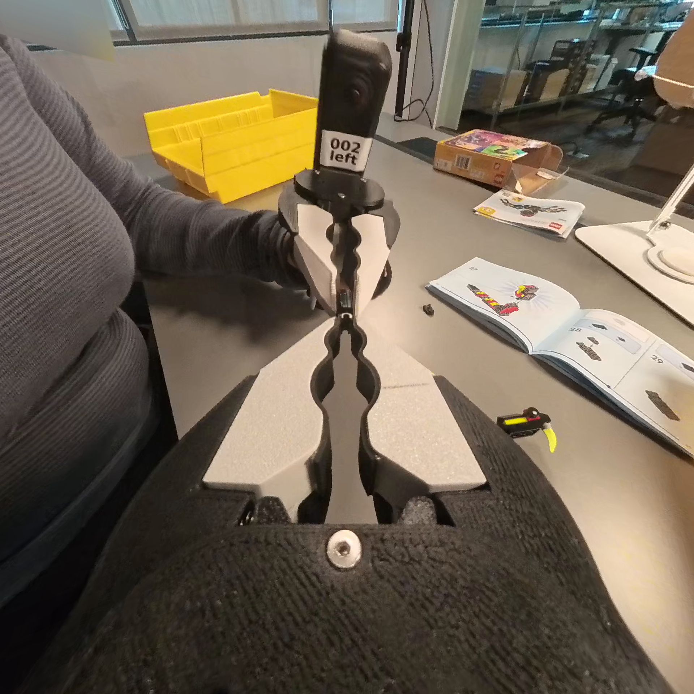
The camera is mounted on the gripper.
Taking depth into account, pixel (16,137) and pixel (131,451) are 24.2 cm apart.
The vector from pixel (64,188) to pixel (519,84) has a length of 427.0 cm.
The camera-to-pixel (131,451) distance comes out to 26.8 cm.
